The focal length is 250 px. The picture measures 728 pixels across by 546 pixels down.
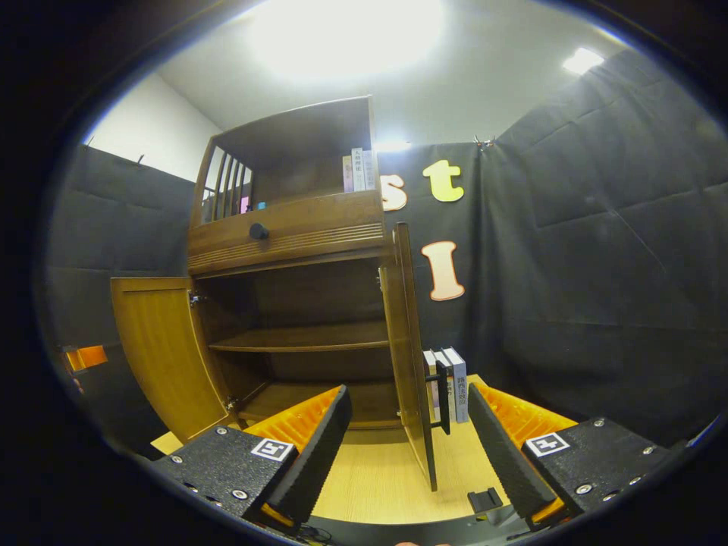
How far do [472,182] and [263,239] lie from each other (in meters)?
1.154

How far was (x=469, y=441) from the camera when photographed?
440 millimetres

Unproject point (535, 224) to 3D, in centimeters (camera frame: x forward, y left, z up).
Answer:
(73.8, -64.4, 22.3)

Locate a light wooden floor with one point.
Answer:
(382, 478)

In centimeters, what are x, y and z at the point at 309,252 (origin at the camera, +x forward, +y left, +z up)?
(52.5, 12.3, 5.0)

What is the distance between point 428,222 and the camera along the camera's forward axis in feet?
3.843

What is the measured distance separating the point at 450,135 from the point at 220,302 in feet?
5.324

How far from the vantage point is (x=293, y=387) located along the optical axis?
31.87 inches

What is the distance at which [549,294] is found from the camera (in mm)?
646

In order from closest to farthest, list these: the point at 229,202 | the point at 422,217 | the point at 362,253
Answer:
the point at 362,253, the point at 229,202, the point at 422,217

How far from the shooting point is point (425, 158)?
1248 mm

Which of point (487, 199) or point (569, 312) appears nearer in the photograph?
point (569, 312)

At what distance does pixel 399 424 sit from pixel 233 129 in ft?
3.827

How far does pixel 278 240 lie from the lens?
1.748ft

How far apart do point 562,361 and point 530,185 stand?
2.565ft

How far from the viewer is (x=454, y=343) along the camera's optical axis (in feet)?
3.551

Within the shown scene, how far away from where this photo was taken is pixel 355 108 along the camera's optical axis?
597mm
